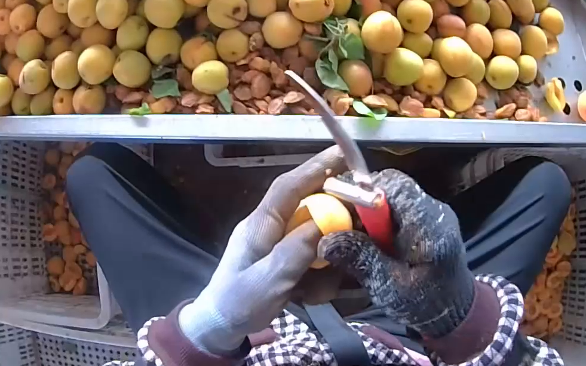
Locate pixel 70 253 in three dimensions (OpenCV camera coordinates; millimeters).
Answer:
(-546, 190, 779)

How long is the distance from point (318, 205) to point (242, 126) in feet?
0.554

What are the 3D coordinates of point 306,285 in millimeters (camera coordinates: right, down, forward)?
(9, 73, 254)

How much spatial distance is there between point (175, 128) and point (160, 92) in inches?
1.95

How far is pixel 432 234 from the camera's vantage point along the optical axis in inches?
7.73

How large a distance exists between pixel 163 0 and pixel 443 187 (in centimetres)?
69.9

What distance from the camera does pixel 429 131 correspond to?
0.367 meters

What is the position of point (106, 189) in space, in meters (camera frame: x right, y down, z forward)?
(-0.200, 0.011, 0.359)

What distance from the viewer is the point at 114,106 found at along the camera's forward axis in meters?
0.406

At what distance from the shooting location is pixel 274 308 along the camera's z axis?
22.0 cm

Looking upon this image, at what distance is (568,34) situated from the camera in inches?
17.34

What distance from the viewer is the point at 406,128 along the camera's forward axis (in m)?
0.368

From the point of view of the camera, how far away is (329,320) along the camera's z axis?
0.378m

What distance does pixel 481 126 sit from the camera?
0.369m

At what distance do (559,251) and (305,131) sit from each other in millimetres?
679

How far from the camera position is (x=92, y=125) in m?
0.367

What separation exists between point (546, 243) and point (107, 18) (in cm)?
57.8
